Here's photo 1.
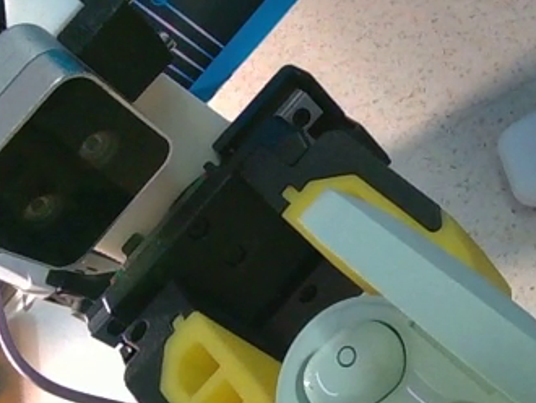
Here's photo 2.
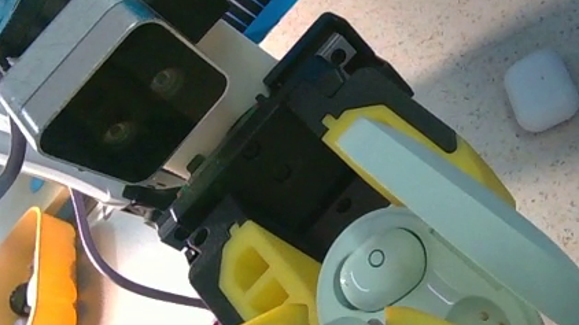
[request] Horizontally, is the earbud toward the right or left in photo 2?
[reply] right
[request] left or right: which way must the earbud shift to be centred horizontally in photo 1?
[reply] left
